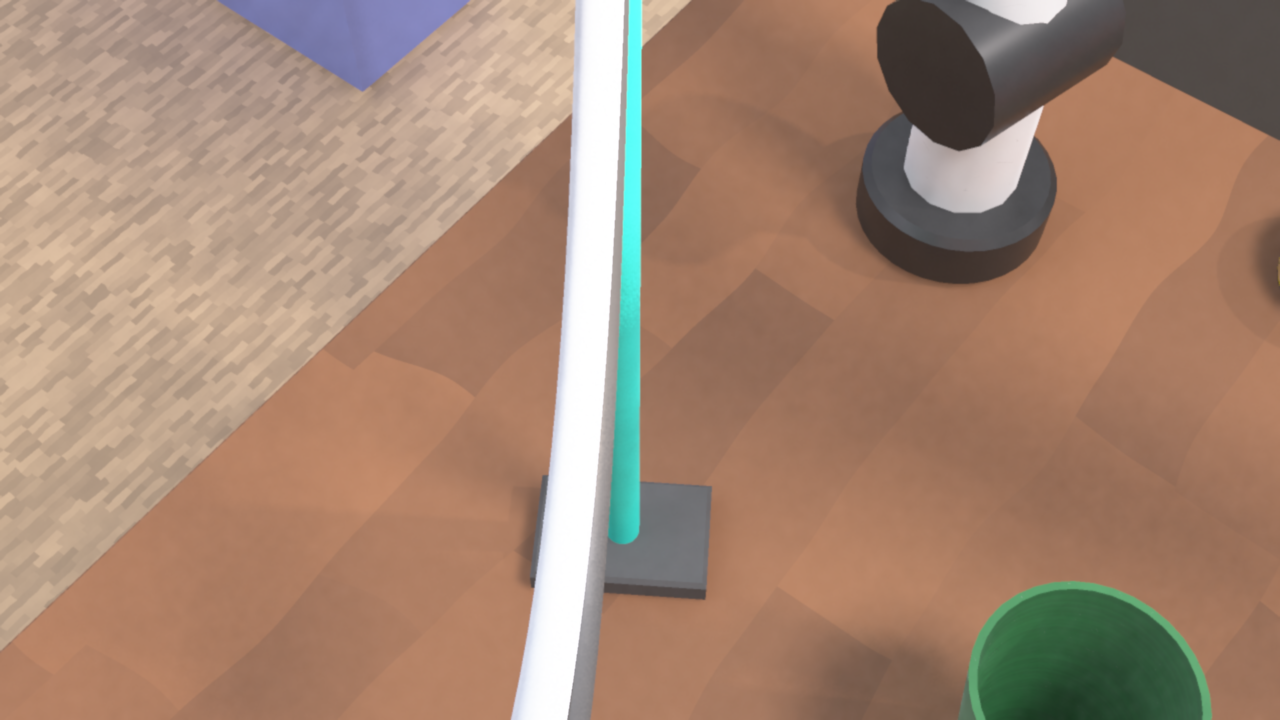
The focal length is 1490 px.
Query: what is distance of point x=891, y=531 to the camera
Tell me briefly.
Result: About 66.7 centimeters from the camera.
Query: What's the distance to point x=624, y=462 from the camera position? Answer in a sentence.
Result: I'd estimate 58.5 centimeters.
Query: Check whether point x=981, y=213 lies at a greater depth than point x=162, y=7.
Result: no
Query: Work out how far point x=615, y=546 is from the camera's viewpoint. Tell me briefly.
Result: About 64.6 centimeters from the camera.
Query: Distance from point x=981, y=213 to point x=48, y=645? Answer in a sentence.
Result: It comes to 46.9 centimeters.
